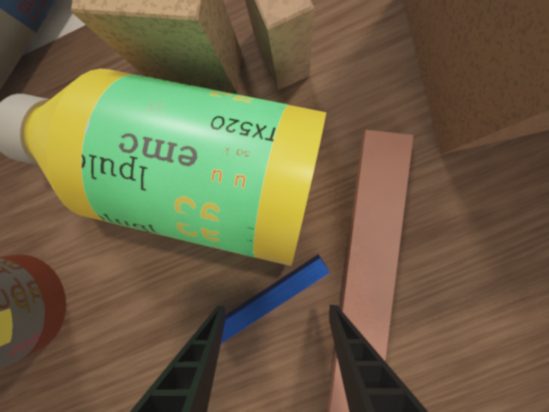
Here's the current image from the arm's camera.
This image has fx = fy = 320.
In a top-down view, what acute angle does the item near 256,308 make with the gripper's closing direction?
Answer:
around 33 deg
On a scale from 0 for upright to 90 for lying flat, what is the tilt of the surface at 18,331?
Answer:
around 0 deg
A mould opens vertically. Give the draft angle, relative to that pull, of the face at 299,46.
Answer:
around 0 deg
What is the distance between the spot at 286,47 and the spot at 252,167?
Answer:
around 5.9 cm
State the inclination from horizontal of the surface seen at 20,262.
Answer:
around 89 deg
